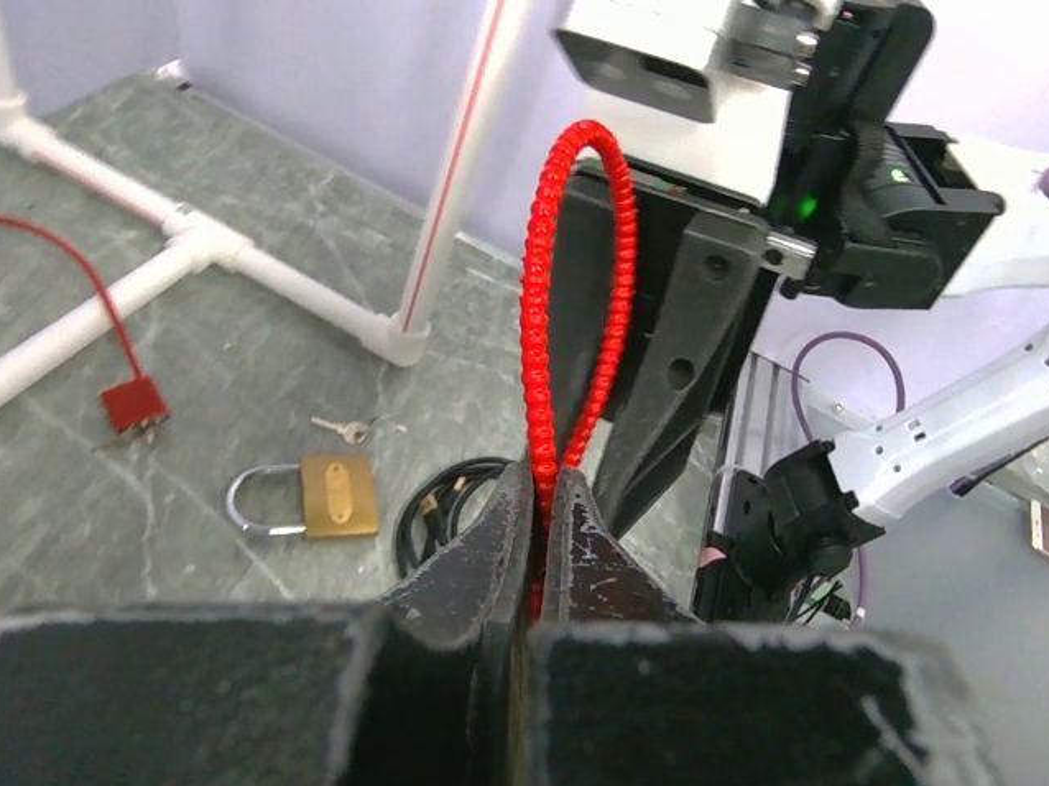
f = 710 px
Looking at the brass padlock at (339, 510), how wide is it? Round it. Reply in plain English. The brass padlock at (339, 510): about 5 centimetres.
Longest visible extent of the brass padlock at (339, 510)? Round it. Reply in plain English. I'd say 10 centimetres.
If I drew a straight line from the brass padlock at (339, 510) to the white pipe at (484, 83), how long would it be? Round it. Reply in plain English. Straight line: 30 centimetres.
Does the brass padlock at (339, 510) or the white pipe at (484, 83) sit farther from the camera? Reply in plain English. The brass padlock, it's more distant.
